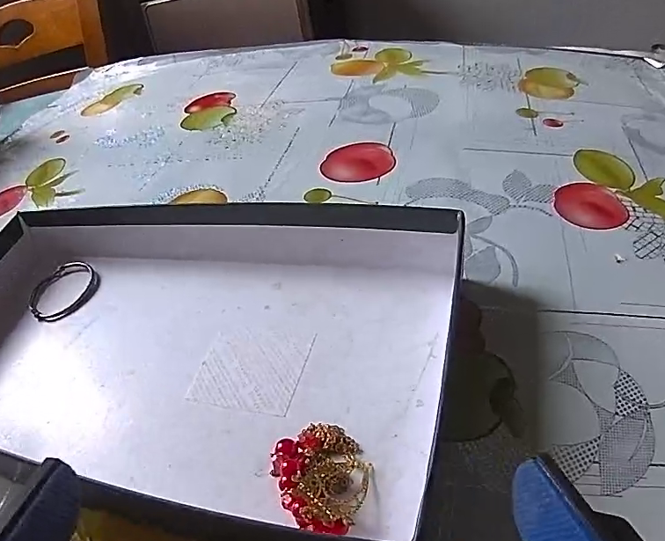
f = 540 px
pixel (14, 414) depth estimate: 242 mm
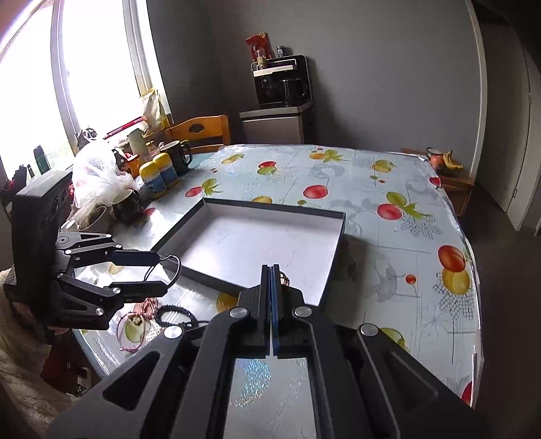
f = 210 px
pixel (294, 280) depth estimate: 279 mm
